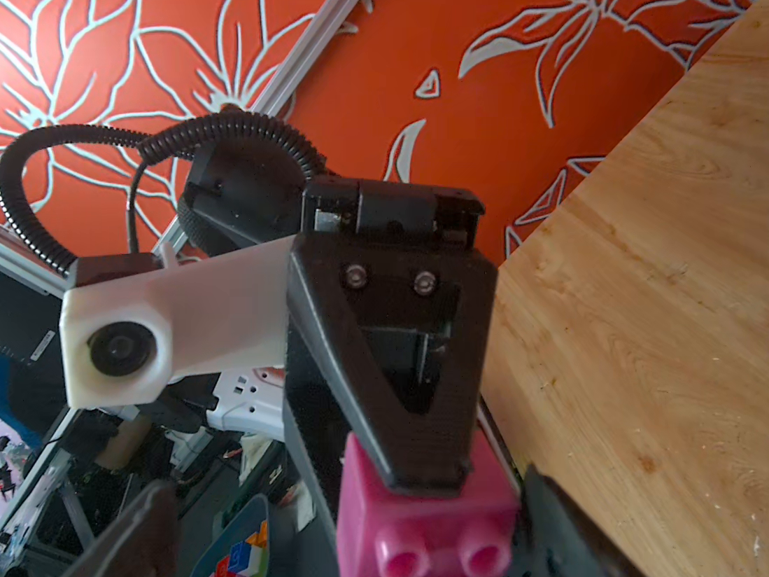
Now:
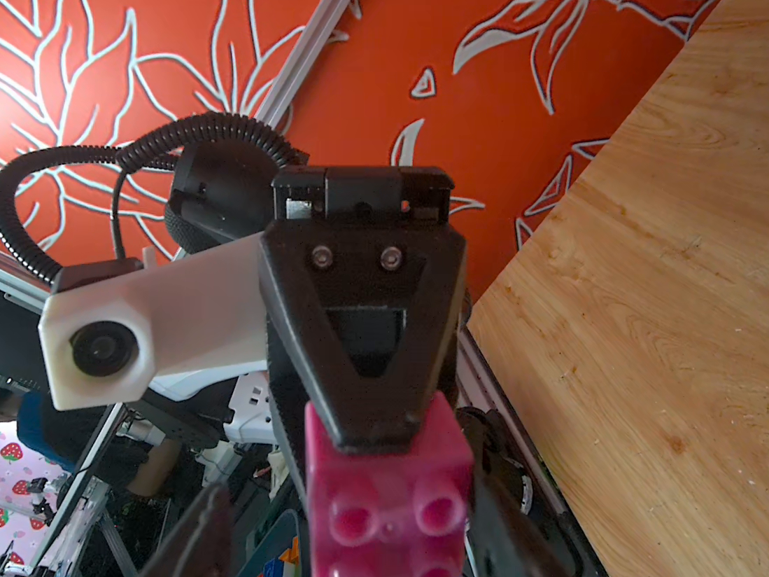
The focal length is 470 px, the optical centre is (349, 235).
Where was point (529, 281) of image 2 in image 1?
[515, 291]
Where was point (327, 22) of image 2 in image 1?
[338, 12]
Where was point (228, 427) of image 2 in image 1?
[211, 414]
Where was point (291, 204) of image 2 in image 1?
[320, 215]
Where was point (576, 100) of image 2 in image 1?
[576, 116]
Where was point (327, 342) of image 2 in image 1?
[369, 377]
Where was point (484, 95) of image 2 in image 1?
[487, 102]
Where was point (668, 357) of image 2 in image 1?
[646, 379]
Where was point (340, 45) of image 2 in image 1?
[349, 37]
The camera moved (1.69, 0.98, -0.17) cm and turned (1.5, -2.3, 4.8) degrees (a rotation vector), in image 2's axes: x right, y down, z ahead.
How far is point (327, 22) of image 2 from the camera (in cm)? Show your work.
Same point in image 1: (338, 12)
Lens distortion: small, but non-square pixels can throw off triangulation
Depth ≈ 62.0 cm
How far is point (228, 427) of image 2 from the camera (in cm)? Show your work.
Same point in image 1: (211, 414)
Lens distortion: small, but non-square pixels can throw off triangulation
Depth ≈ 48.8 cm
